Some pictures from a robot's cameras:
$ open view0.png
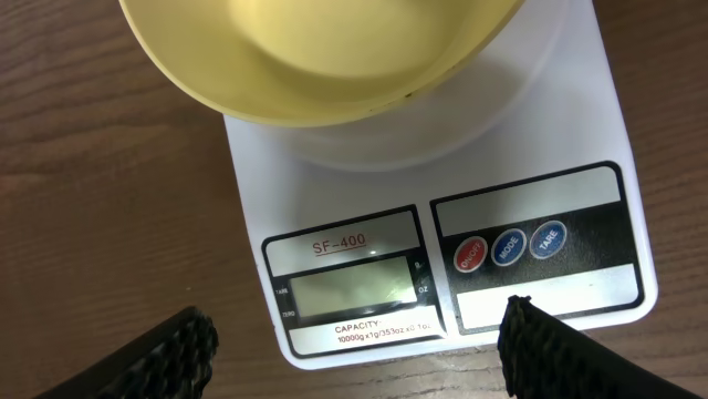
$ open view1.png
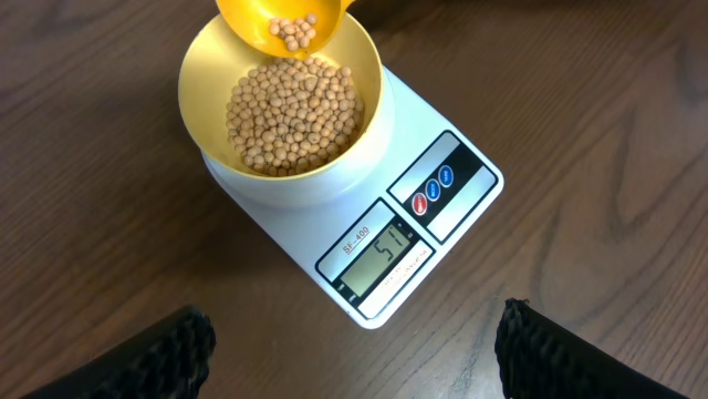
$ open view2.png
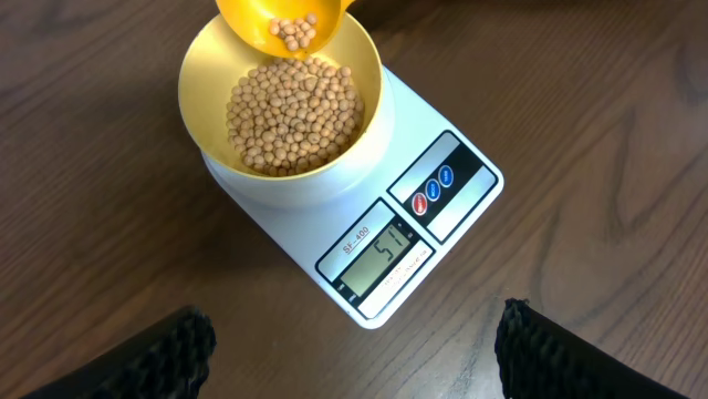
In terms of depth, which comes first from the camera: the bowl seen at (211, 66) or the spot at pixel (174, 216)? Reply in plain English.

The bowl seen at (211, 66) is nearer the lens.

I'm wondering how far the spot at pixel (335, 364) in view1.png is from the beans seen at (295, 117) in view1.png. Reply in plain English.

Straight line: 17.4 centimeters.

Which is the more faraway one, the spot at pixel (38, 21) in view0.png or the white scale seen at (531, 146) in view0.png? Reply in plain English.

The farther one is the spot at pixel (38, 21) in view0.png.

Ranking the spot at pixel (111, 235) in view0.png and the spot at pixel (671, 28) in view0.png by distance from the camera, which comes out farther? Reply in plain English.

I'd go with the spot at pixel (111, 235) in view0.png.

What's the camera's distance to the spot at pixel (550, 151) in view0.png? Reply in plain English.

The spot at pixel (550, 151) in view0.png sits about 13.2 centimeters away.

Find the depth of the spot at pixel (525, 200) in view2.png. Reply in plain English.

Roughly 27.9 centimeters.

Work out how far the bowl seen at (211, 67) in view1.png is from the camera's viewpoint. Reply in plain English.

Depth: 22.7 centimeters.

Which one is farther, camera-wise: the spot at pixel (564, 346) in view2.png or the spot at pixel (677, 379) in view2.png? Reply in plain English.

The spot at pixel (677, 379) in view2.png, it's more distant.

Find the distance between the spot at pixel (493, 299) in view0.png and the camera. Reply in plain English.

It's about 14.1 centimeters away.

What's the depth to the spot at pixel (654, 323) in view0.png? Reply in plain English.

Close to 14.3 centimeters.

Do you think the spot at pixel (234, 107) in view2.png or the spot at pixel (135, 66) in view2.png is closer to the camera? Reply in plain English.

The spot at pixel (234, 107) in view2.png, it seems.

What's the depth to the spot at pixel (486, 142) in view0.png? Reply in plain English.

I'd estimate 13.6 centimeters.

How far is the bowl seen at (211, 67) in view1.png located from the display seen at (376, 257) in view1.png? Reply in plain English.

They're about 16.4 centimeters apart.

